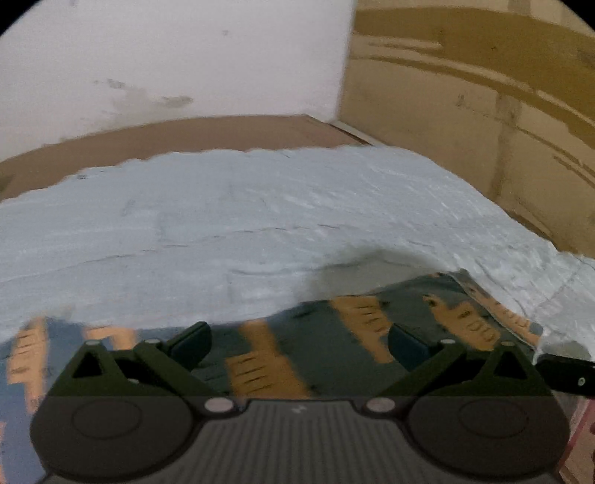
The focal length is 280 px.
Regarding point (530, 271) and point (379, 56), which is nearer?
point (530, 271)

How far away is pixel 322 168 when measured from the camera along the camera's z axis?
1.534ft

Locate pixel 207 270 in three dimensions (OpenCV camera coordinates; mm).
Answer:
(-87, 12, 247)

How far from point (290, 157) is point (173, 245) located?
304 mm

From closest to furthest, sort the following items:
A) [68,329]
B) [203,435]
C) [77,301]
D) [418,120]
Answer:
[203,435], [68,329], [77,301], [418,120]

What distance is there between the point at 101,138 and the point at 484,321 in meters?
1.249

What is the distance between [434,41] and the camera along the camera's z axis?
62.8 centimetres

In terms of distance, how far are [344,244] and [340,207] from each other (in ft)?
0.278

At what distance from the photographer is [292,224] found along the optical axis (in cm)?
32.0

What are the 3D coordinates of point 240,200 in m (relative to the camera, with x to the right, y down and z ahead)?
(-0.077, -0.074, 0.346)

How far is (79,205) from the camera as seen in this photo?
0.315 m

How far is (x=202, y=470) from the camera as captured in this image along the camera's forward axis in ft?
0.122

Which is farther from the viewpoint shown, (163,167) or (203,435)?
(163,167)

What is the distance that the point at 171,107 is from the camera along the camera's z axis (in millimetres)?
1004

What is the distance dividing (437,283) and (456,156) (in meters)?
0.672

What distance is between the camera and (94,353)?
75 millimetres

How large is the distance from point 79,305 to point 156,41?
1202 millimetres

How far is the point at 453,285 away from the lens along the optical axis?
23.6 centimetres

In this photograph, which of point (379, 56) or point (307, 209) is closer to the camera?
point (307, 209)

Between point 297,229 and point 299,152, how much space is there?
10.82 inches

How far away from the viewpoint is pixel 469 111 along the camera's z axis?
0.613 metres

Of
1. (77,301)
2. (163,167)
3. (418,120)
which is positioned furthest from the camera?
(418,120)

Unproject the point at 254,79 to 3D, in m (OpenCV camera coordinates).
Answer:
(-0.213, -0.816, 1.061)
